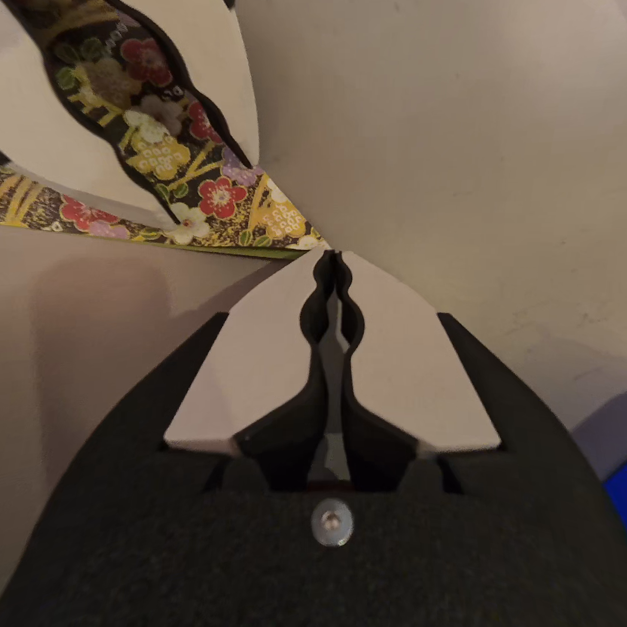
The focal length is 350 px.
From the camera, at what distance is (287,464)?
0.515ft

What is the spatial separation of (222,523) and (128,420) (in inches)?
1.19

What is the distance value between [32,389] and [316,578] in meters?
0.153

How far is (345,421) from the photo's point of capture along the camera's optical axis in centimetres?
7.9

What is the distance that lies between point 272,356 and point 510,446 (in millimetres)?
51

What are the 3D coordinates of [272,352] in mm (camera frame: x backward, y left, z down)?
(-83, 9, 9)

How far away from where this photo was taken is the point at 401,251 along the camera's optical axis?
0.530ft

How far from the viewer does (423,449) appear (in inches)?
2.52

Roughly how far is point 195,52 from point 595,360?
0.727 ft

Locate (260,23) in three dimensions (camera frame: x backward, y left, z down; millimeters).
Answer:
(-152, 24, -136)

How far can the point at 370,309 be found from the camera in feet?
0.310

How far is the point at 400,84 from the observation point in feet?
0.520

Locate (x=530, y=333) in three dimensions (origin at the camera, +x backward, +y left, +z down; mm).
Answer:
(-168, -110, 9)

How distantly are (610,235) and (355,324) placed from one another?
0.555ft

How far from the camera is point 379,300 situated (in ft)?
0.320

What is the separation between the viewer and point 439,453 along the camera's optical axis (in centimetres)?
6.3

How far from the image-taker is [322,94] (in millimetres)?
156

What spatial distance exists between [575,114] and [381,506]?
0.219 metres
